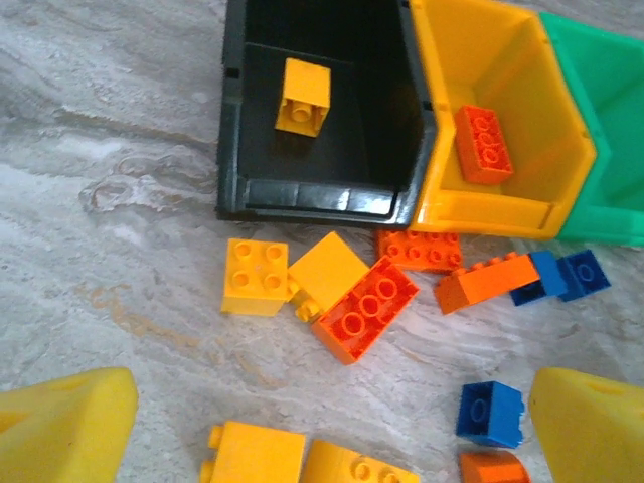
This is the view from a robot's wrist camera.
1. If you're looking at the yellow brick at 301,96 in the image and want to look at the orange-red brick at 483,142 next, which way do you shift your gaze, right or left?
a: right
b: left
a: right
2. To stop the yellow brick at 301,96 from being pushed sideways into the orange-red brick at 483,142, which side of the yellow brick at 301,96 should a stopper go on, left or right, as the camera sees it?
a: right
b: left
a: right
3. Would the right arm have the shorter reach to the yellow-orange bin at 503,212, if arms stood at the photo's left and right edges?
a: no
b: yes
b: yes
